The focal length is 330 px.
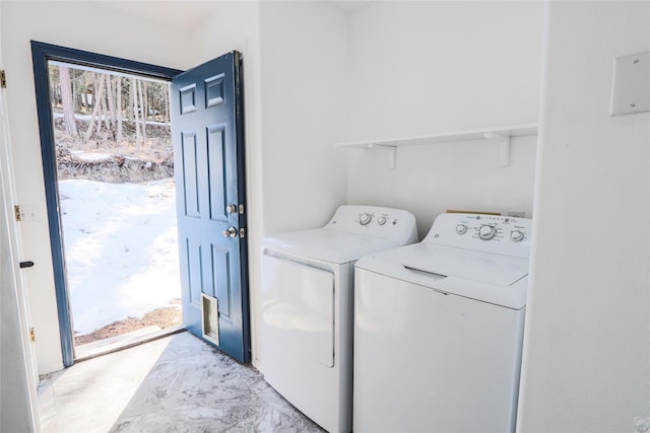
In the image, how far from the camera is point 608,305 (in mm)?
605

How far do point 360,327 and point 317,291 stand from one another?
271 millimetres

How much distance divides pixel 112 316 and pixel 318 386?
8.21 feet

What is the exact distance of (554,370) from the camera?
678 mm

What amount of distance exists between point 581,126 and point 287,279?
1.43 m

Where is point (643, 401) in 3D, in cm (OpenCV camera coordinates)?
(56, 32, 57)

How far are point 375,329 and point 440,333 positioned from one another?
12.1 inches

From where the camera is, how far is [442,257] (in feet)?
4.87

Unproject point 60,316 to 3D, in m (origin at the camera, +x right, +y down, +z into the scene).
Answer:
(-1.73, 0.66, 2.13)

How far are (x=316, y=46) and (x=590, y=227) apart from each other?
6.61 feet

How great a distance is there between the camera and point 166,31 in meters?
2.47

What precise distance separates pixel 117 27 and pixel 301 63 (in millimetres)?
1345

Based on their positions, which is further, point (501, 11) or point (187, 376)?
point (187, 376)

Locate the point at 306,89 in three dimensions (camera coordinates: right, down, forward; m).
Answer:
(-0.12, -0.83, 2.14)

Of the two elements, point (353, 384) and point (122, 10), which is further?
point (122, 10)

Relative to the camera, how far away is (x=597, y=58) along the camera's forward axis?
0.60 meters

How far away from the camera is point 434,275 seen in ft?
4.26

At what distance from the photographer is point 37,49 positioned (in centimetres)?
196

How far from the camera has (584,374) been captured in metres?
0.64

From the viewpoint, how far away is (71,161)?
3809 mm

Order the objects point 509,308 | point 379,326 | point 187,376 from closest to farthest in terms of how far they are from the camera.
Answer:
point 509,308 → point 379,326 → point 187,376

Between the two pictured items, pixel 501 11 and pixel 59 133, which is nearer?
pixel 501 11

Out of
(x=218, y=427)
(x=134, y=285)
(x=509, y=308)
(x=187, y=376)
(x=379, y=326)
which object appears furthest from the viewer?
(x=134, y=285)
